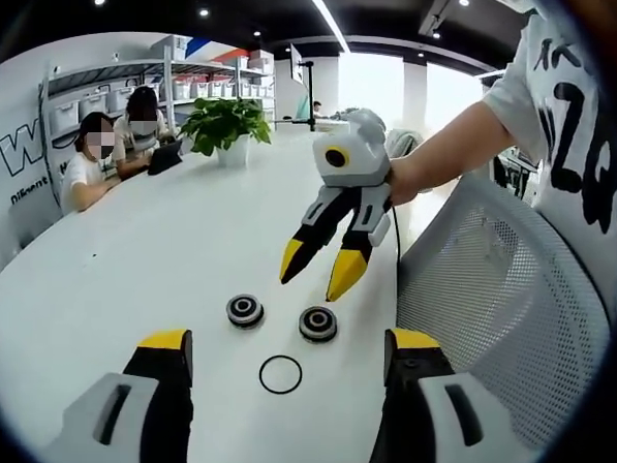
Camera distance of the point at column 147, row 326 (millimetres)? 214 mm.
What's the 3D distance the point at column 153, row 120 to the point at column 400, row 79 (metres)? 4.819 m.
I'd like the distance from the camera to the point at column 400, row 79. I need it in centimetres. 362.9 cm.
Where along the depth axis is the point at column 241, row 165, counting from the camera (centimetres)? 82.7 cm.
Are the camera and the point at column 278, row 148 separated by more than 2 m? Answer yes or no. No.
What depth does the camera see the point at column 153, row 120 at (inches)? 36.5 in.
